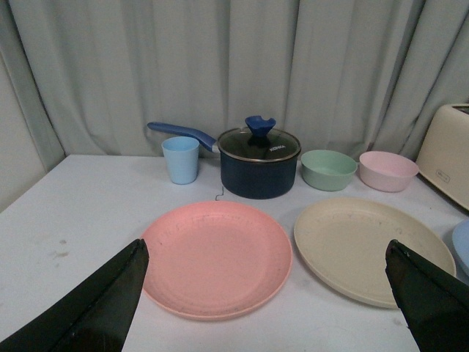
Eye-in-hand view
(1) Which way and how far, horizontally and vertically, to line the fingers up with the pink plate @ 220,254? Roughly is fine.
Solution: left by 29 millimeters, then down by 253 millimeters
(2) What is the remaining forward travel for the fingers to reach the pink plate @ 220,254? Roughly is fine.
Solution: 254 millimeters
